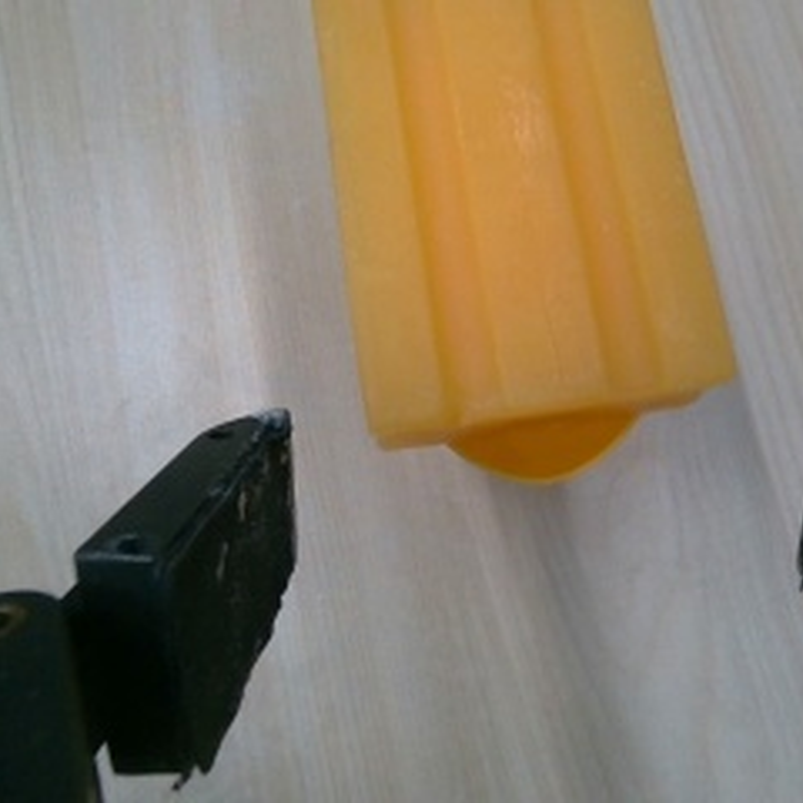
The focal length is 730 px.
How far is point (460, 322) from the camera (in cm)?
13.9
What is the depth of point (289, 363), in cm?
22.3
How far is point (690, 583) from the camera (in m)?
0.22
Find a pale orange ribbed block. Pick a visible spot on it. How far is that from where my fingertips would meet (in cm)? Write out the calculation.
Where the fingertips would meet: at (534, 443), depth ≈ 11.2 cm
Pale orange ribbed block: at (540, 316), depth ≈ 14.0 cm
Ahead = object depth − fingertip depth = 14.0 − 11.2 = 2.8 cm
Right of the fingertips ≈ 0.3 cm
Down from the fingertips ≈ -2.3 cm
Straight-line distance = √(ahead² + right² + down²) = √(2.8² + 0.3² + (-2.3)²) = 3.6 cm
